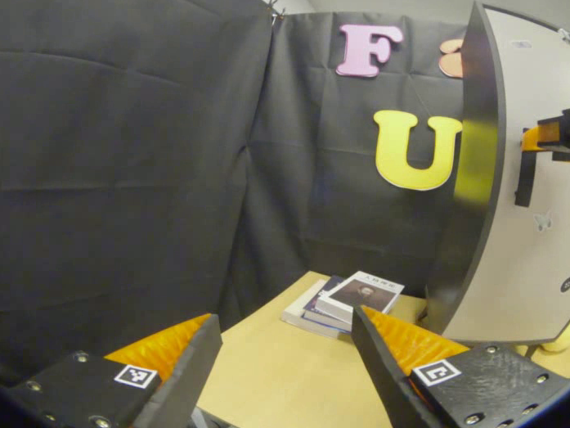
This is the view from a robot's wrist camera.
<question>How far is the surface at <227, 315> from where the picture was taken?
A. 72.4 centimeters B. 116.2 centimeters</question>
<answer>B</answer>
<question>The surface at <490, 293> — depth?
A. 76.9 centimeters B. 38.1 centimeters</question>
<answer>B</answer>
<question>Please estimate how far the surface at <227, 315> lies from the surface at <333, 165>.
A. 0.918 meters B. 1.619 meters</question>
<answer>A</answer>
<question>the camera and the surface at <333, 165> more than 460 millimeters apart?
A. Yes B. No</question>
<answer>A</answer>
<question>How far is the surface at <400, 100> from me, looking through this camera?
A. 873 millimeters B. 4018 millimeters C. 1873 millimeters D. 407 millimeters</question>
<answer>A</answer>
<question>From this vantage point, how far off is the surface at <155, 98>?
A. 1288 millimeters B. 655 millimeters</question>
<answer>B</answer>
